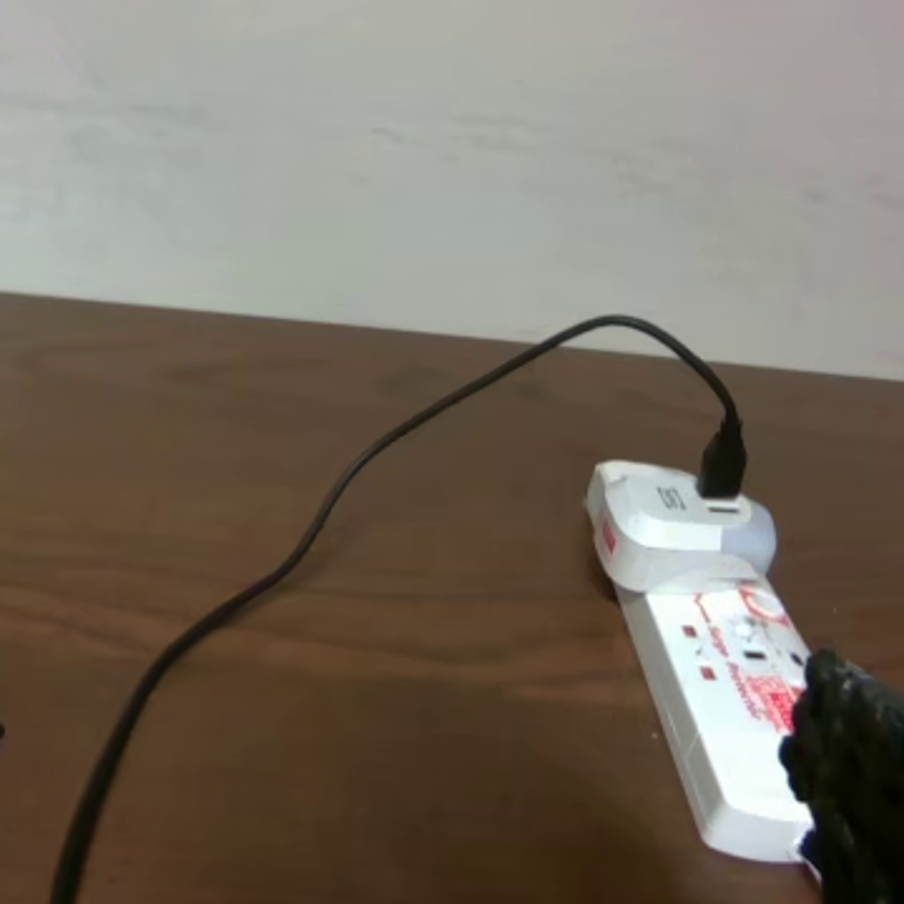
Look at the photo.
Q1. Determine whether the white adapter at <681, 543> is narrower than 1.2 inches.
A1. No.

Q2. The white adapter at <681, 543> — real length?
A2. About 6.1 inches.

